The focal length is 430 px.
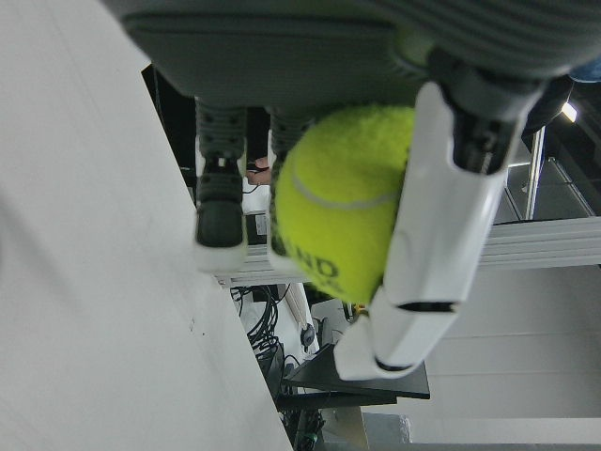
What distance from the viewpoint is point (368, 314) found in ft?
0.36

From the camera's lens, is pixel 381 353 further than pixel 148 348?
No

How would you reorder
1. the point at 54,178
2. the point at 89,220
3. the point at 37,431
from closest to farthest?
the point at 37,431, the point at 54,178, the point at 89,220

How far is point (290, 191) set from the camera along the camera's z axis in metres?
0.11

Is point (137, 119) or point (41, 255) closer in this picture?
point (41, 255)

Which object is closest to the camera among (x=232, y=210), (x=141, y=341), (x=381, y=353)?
(x=381, y=353)

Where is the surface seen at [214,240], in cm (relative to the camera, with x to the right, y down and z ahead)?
(-3.1, 0.6, 15.4)

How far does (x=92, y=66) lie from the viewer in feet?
1.47

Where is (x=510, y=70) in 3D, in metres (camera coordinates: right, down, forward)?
(0.030, -0.022, 0.061)

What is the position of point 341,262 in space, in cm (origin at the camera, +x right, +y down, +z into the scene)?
(0.9, 0.9, 10.4)

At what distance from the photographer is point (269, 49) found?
0.08 metres

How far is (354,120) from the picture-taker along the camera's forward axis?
3.99 inches

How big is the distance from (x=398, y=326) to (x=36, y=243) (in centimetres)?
35.8

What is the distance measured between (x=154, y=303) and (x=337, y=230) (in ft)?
1.54

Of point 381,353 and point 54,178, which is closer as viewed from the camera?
point 381,353

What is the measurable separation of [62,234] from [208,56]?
0.37 m

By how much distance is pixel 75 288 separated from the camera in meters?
0.40

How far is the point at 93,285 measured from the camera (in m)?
0.42

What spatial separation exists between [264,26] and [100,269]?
16.32 inches

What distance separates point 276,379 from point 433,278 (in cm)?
109.2

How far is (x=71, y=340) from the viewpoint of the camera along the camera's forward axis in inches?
15.33

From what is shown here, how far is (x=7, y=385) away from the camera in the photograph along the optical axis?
12.69 inches

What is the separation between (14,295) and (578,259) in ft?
2.04
